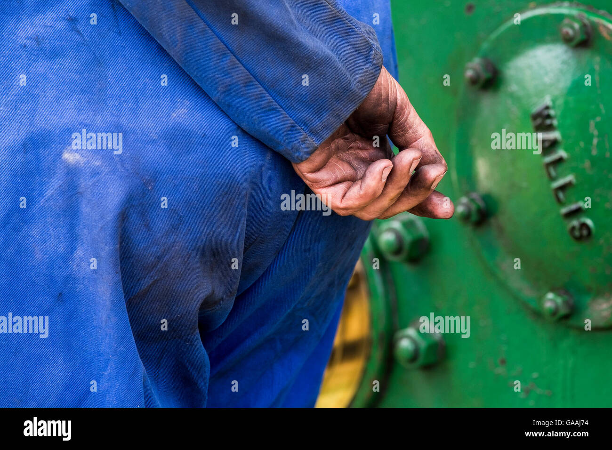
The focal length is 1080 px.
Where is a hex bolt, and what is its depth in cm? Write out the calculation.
Pixel: (402, 237)
Edge pixels: (375, 236), (428, 239)
Apparent size = sqrt((428 - 375)**2 + (239 - 236)**2) = 53 px
Physical size ~ 6.0 cm
Depth = focal length * physical size / apparent size = 1080 * 6.0 / 53 = 122.3 cm
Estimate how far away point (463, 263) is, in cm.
120.1
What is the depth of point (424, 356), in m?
1.23
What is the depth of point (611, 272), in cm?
106.5
